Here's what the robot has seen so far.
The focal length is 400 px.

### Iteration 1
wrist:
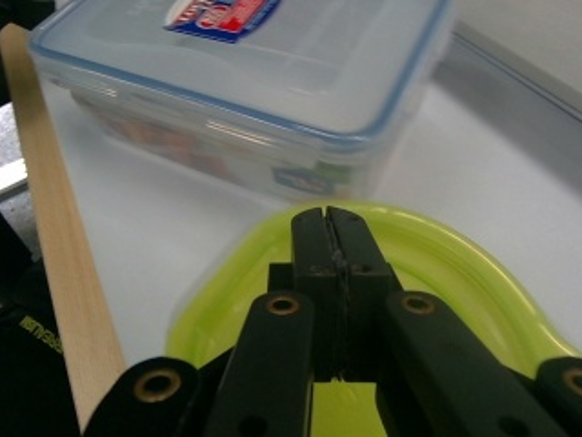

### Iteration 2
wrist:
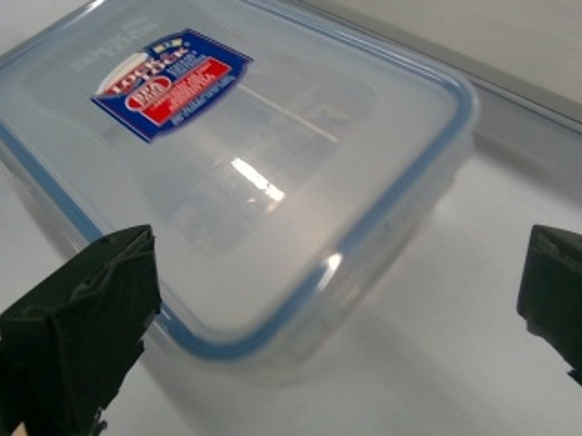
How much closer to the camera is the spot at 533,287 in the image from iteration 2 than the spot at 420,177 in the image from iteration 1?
14 centimetres
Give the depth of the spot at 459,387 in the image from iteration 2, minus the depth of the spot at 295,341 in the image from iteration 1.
8 centimetres
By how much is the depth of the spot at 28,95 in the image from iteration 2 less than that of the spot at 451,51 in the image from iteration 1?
10 centimetres
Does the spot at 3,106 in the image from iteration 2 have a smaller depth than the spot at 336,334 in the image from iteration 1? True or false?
false
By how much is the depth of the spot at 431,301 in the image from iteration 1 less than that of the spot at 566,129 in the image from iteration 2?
12 centimetres
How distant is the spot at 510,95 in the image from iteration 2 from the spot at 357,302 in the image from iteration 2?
approximately 14 centimetres
